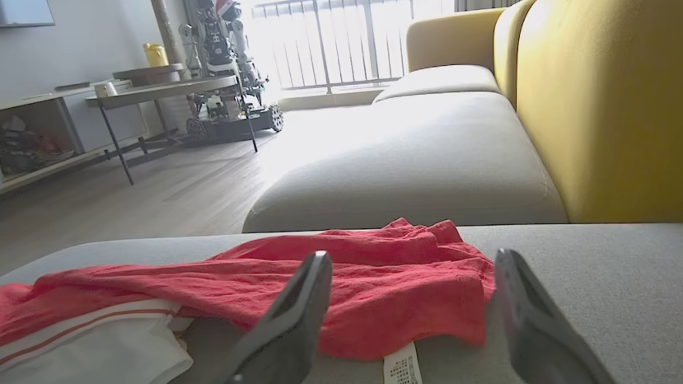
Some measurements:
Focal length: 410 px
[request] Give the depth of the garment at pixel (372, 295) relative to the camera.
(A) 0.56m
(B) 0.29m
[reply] B
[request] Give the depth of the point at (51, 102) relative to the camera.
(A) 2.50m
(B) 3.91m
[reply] A
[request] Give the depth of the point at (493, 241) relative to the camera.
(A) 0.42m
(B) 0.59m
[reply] A
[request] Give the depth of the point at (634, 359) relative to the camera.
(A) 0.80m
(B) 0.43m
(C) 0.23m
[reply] C
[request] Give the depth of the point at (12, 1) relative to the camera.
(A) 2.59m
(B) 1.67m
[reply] A
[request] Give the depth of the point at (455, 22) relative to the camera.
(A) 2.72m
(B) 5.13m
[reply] A
